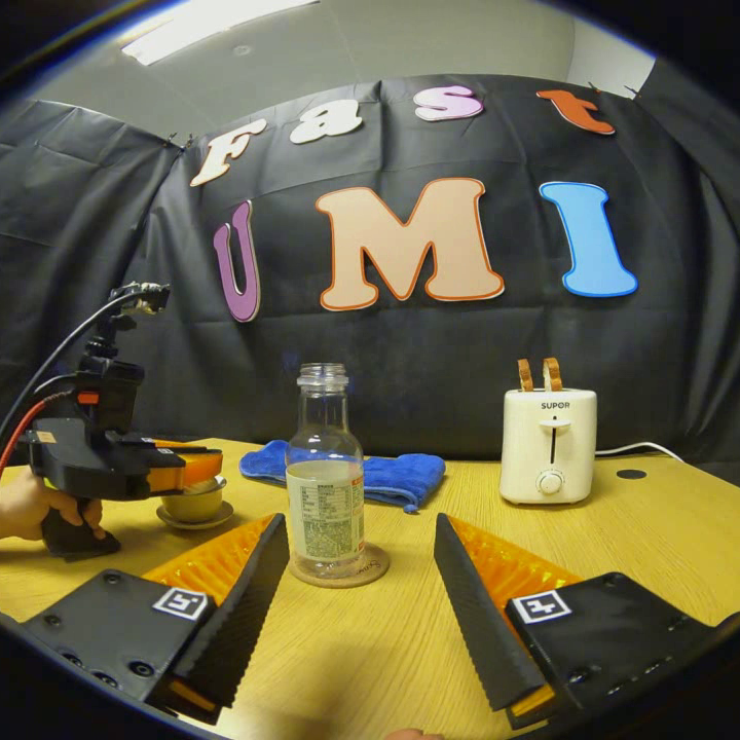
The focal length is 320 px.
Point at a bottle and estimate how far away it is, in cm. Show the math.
Position in the image: (323, 458)
Edges: (286, 471), (362, 470)
Size in the image = √((362 - 286)² + (471 - 470)²) = 76 px
Real size ≈ 6.6 cm
Distance = focal length × real size / size in the image = 320 × 6.6 / 76 = 27.8 cm
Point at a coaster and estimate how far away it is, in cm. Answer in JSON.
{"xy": [377, 558], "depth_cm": 30.3}
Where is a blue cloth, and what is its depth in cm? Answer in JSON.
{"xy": [400, 479], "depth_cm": 48.6}
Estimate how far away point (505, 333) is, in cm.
63.1
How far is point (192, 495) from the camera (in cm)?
32.2
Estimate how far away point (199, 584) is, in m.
0.078
